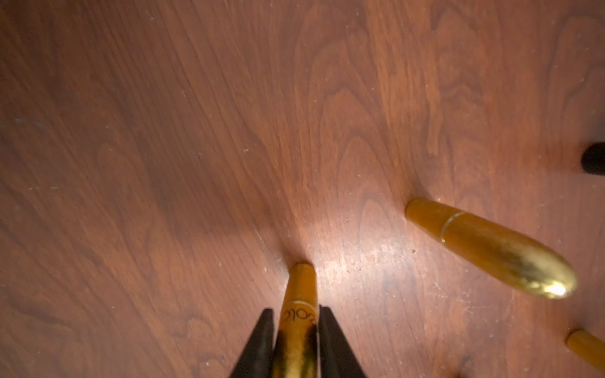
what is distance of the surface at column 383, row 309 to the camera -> The camera's distance to the surface at column 383, row 309 comes out to 15.1 centimeters.
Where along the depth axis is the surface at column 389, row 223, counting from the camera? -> The camera's distance to the surface at column 389, row 223 comes out to 13.7 centimeters.
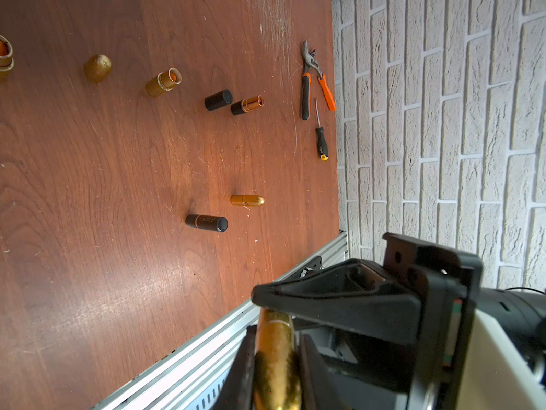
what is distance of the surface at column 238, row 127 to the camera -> The camera's distance to the surface at column 238, row 127 comes out to 43.8 centimeters.
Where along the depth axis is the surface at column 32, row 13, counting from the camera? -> The camera's distance to the surface at column 32, row 13 comes out to 23.5 centimeters.
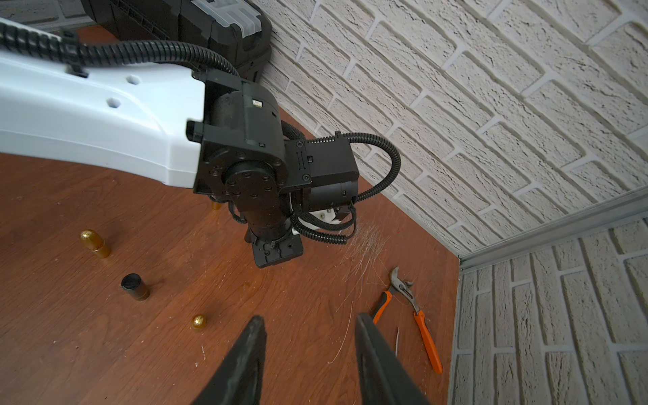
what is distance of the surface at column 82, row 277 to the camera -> The camera's distance to the surface at column 82, row 277 comes out to 32.3 centimeters.
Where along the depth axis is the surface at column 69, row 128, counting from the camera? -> The camera's distance to the surface at column 69, row 128 comes out to 11.3 centimeters.
